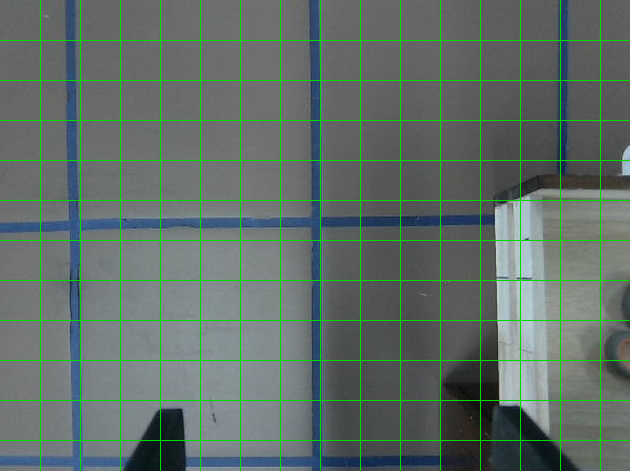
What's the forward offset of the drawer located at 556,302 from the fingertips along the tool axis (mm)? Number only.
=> 220
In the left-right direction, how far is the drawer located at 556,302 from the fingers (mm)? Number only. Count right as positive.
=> 185
